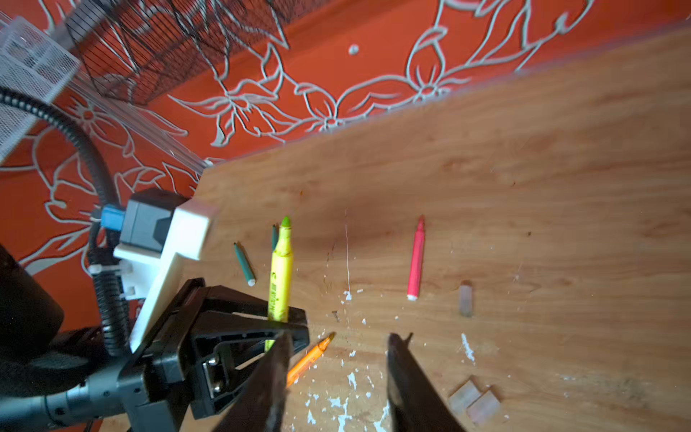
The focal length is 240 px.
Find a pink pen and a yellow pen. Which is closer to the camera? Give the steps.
Pink pen: pixel (416, 263), depth ≈ 35.8 cm
Yellow pen: pixel (281, 257), depth ≈ 17.2 cm
Comparison: 17.2 < 35.8
Closer to the camera: yellow pen
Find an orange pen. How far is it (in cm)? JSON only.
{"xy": [315, 353], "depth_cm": 36.8}
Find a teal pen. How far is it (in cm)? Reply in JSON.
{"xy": [238, 251], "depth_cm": 54.5}
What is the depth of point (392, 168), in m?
0.466
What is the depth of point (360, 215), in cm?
45.4
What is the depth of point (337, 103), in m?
0.566
